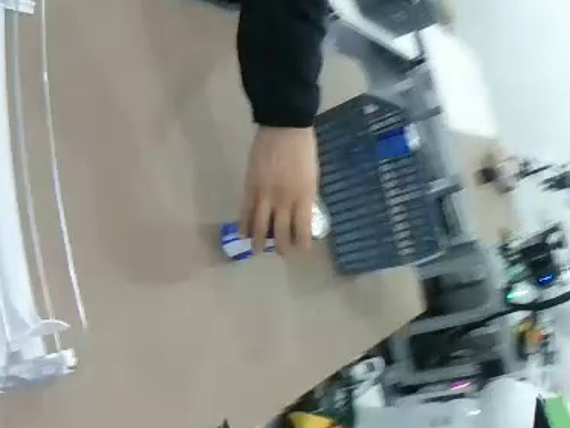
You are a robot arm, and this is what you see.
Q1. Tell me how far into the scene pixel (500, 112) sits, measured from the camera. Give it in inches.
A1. I'd say 137.2 inches.

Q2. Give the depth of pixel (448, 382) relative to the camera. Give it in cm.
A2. I'd estimate 267.8 centimetres.

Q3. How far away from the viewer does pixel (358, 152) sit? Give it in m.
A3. About 0.879 metres.

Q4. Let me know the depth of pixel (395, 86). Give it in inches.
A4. Around 136.2 inches.

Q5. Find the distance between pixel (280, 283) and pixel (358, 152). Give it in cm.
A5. I get 25.3 centimetres.

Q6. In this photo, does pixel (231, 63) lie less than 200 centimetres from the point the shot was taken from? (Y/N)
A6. Y

